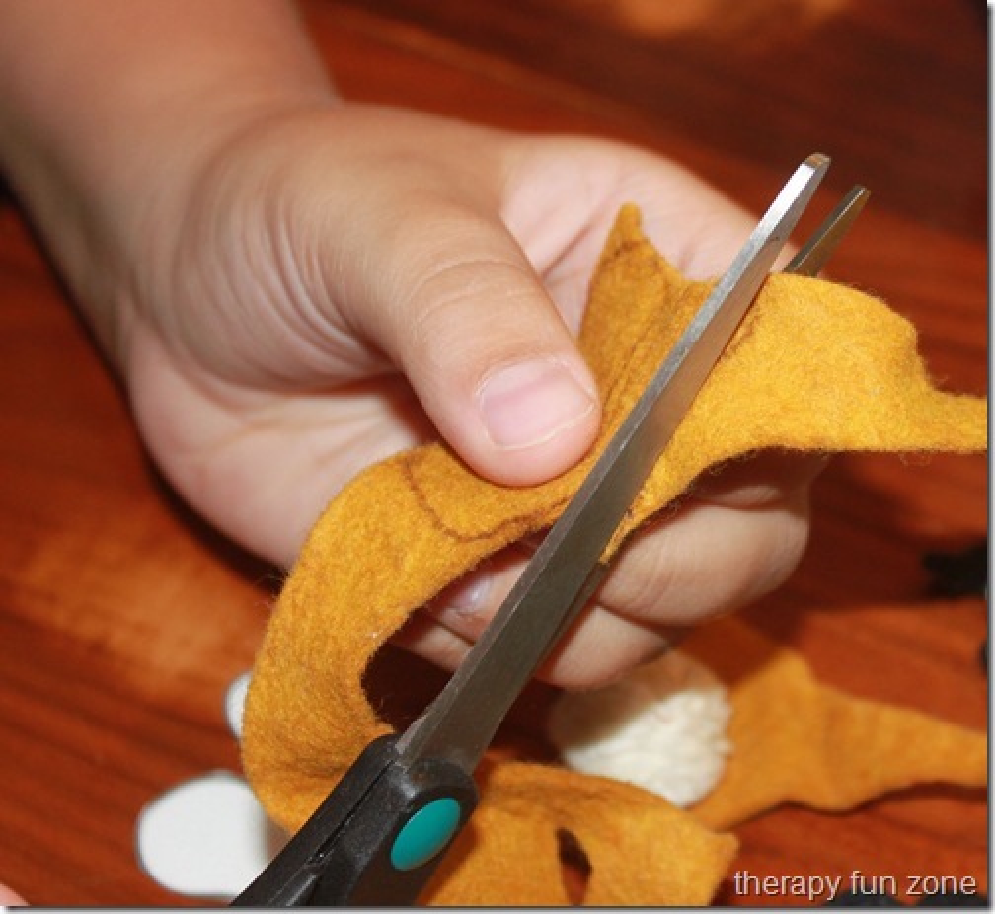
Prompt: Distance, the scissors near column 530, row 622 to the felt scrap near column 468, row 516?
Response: 1.8 cm

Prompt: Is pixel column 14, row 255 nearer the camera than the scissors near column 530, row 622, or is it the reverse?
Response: the scissors near column 530, row 622

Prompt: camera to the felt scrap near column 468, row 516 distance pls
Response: 26.9 cm

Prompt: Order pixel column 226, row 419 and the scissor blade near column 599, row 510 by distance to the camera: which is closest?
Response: the scissor blade near column 599, row 510

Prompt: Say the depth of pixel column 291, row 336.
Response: 34.6 cm

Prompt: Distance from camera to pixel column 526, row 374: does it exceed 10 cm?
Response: yes

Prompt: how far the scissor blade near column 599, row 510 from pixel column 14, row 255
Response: 18.2 cm

